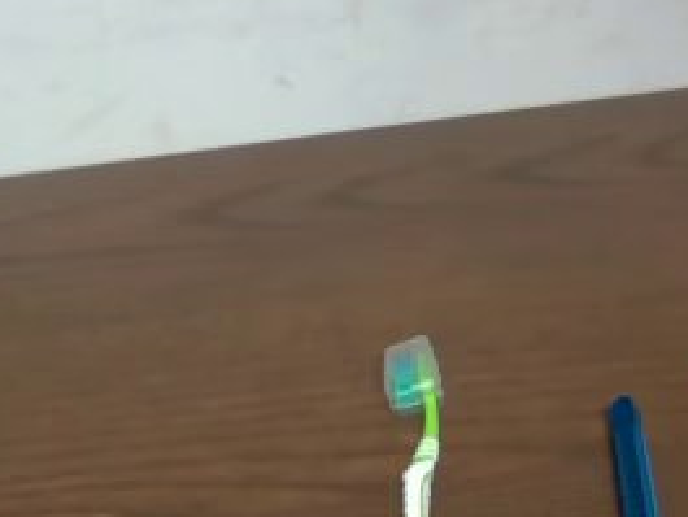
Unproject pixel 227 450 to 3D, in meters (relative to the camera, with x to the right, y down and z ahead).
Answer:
(-0.049, 0.081, 0.355)

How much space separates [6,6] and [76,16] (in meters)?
0.043

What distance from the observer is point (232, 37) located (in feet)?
1.904

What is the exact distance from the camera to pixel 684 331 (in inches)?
15.16

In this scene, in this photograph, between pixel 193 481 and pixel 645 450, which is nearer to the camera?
pixel 645 450

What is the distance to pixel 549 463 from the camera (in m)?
0.326

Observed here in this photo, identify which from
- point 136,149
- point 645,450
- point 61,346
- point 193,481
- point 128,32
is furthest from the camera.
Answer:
point 136,149

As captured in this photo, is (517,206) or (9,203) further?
(9,203)

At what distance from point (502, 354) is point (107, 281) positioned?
228 mm

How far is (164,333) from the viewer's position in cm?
43.3

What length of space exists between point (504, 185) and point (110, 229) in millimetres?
248

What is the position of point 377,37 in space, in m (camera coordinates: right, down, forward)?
(0.024, -0.153, 0.589)

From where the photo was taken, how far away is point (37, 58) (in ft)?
1.891

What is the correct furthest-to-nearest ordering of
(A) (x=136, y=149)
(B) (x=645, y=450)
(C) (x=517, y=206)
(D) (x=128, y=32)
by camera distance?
(A) (x=136, y=149), (D) (x=128, y=32), (C) (x=517, y=206), (B) (x=645, y=450)

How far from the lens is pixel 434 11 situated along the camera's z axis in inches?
22.95

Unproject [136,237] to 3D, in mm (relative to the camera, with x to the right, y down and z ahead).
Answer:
(-125, -12, 520)

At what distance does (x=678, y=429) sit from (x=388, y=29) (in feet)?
1.171

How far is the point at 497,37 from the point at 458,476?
36.9cm

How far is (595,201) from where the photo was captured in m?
0.500

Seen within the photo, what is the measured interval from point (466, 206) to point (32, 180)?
0.312 meters

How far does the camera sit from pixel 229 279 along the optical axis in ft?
1.542

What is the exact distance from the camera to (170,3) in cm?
56.5

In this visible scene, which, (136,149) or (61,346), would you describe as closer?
(61,346)
